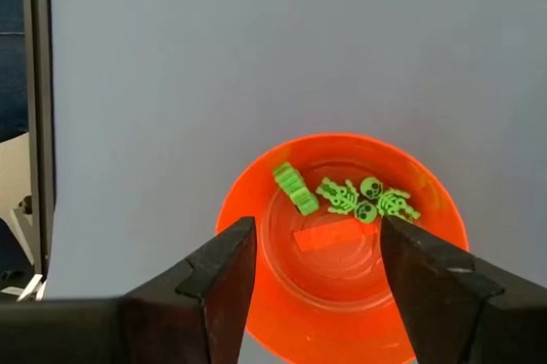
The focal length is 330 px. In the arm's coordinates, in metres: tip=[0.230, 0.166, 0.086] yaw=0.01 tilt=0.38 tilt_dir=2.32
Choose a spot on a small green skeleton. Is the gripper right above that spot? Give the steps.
Small green skeleton: pixel (342, 195)
Spot straight below the gripper: (343, 201)
Gap right in the picture ≈ 0.000 m
Gap up in the picture ≈ 0.004 m
Picture right, in the arm's axes = (cos(yaw), sin(yaw)) = (cos(0.01), sin(0.01)) = (1.000, 0.010)
Picture up, in the arm's axes = (-sin(yaw), cos(yaw)) = (-0.010, 1.000)
Move = gap right * picture right + gap up * picture up = 0.000 * (1.000, 0.010) + 0.004 * (-0.010, 1.000) = (0.000, 0.004) m
New position = tip + move = (0.230, 0.166) + (0.000, 0.004) = (0.230, 0.170) m
Distance to move = sqrt(0.000^2 + 0.004^2) = 0.004 m
Lined up (within 0.02 m)? 0.004 < 0.02, so yes
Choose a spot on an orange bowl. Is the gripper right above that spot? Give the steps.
Orange bowl: pixel (324, 317)
Spot straight below the gripper: (343, 201)
Gap right in the picture ≈ -0.010 m
Gap up in the picture ≈ -0.069 m
Picture right, in the arm's axes = (cos(yaw), sin(yaw)) = (cos(0.01), sin(0.01)) = (1.000, 0.010)
Picture up, in the arm's axes = (-sin(yaw), cos(yaw)) = (-0.010, 1.000)
Move = gap right * picture right + gap up * picture up = -0.010 * (1.000, 0.010) + (-0.069) * (-0.010, 1.000) = (-0.009, -0.069) m
New position = tip + move = (0.230, 0.166) + (-0.009, -0.069) = (0.221, 0.097) m
Distance to move = sqrt((-0.009)^2 + (-0.069)^2) = 0.070 m
Lined up (within 0.02 m)? 0.070 >= 0.02, so no
